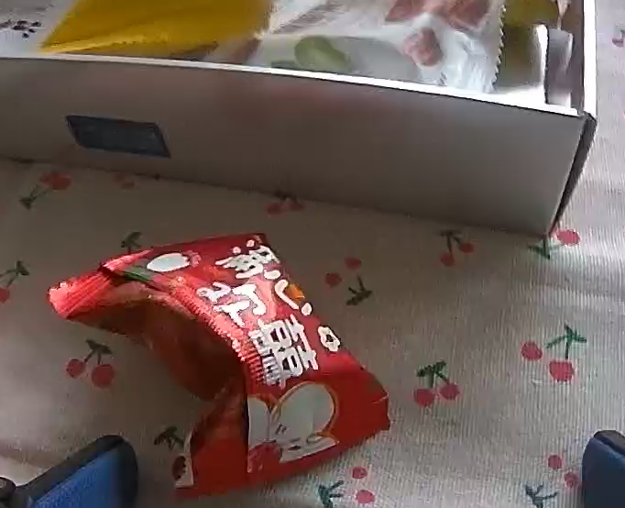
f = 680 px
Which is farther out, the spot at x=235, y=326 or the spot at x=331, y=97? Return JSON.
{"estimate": "spot at x=331, y=97"}
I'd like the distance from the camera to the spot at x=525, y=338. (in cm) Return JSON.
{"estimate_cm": 16.2}
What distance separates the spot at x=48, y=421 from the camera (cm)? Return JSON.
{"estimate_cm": 15.8}
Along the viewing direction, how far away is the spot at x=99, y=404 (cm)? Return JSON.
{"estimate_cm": 16.0}
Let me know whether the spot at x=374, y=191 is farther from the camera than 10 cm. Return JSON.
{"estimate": true}
